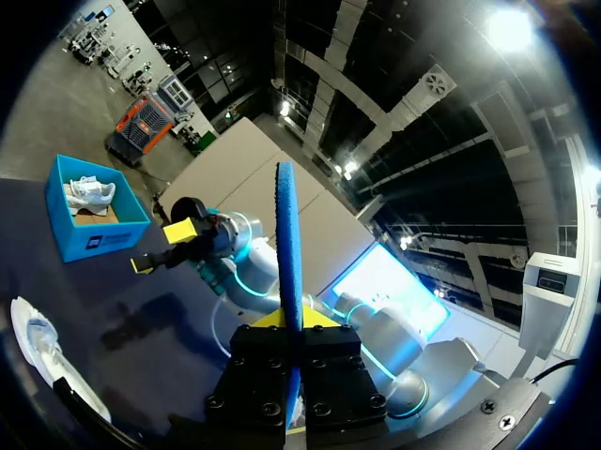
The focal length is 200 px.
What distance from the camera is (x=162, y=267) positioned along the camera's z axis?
69.3cm

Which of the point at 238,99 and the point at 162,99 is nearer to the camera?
the point at 162,99

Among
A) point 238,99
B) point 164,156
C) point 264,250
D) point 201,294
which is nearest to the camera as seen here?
point 264,250

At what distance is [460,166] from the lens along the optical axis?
3.484 metres

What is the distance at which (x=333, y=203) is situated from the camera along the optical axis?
7.022ft

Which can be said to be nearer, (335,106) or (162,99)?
(162,99)

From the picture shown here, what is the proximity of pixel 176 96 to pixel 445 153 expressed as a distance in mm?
5621

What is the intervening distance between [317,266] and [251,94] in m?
8.158

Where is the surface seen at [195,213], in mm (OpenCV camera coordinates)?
(-175, -28, 305)

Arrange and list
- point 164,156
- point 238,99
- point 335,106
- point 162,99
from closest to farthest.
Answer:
1. point 162,99
2. point 164,156
3. point 335,106
4. point 238,99

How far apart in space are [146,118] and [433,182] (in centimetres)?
668.0

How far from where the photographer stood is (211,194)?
231.4 centimetres

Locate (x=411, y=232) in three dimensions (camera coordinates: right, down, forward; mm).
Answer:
(4727, 134, 7360)

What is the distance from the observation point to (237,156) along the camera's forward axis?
2351mm

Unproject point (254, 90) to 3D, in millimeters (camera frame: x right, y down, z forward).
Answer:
(-1934, -6047, 6911)

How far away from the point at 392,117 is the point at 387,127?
400mm

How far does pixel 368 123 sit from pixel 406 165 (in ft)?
5.614

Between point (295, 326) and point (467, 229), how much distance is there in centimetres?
688.1

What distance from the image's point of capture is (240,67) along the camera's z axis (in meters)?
5.550

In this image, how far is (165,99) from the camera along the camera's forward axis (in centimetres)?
193.3

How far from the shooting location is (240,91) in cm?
665.9

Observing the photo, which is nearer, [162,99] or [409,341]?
[409,341]

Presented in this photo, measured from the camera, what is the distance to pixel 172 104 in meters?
2.068
